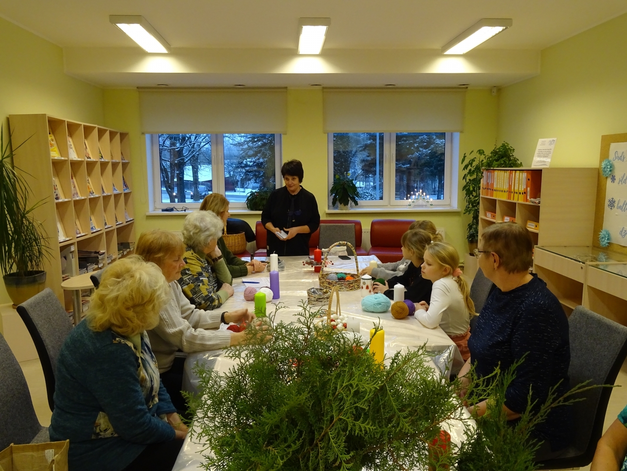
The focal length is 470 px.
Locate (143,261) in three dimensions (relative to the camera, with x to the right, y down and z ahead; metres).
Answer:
(-0.68, 0.10, 1.89)

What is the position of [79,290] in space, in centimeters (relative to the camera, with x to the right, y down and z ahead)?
(-199, 47, 402)

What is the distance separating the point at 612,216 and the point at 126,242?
5.56 metres

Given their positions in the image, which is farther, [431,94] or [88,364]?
[431,94]

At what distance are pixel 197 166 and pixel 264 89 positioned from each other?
1483 millimetres

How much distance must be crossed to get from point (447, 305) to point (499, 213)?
3.38 metres

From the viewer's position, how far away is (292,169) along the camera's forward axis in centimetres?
439

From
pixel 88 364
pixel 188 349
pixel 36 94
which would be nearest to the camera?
pixel 88 364

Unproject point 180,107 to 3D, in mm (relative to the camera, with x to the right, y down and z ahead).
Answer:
(-1764, -1689, 6238)

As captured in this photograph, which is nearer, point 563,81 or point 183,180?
point 563,81

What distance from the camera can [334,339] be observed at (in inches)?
36.0

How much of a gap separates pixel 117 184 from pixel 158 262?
170 inches

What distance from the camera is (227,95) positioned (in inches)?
246

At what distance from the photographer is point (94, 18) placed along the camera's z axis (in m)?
4.05

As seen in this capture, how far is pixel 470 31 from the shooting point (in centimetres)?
431

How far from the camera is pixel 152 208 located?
6.65 m

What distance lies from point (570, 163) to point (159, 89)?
16.4ft

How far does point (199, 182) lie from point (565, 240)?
15.5 feet

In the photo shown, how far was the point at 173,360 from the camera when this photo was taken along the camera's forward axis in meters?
2.31

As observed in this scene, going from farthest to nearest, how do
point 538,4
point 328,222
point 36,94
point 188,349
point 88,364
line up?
point 328,222, point 36,94, point 538,4, point 188,349, point 88,364

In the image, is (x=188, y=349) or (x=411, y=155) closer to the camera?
(x=188, y=349)

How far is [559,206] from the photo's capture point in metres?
4.42

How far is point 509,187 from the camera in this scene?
16.6 ft
